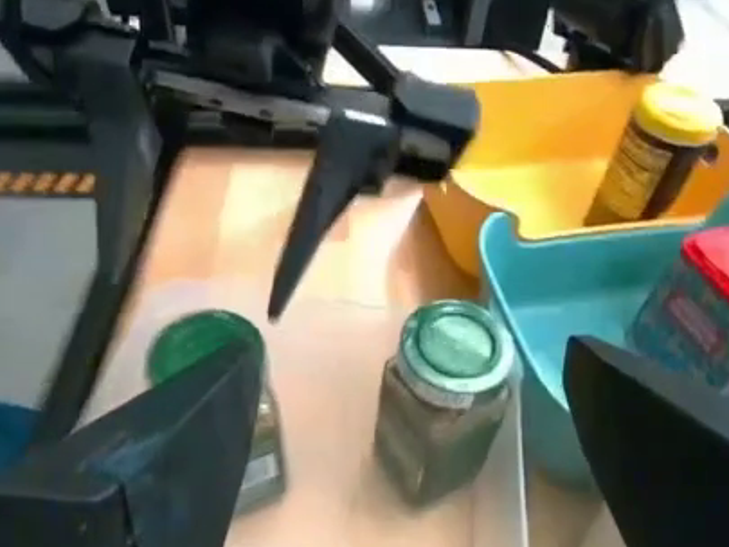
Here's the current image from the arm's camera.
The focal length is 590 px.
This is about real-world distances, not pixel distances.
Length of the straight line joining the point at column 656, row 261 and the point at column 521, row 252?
~98 mm
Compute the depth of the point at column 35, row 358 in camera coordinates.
~1256 mm
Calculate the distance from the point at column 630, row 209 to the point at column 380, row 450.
~235 mm
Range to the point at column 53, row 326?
~1313 mm
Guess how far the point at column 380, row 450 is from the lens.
~301 mm
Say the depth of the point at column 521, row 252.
~354 mm
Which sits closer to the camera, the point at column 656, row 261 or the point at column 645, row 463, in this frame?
the point at column 645, row 463
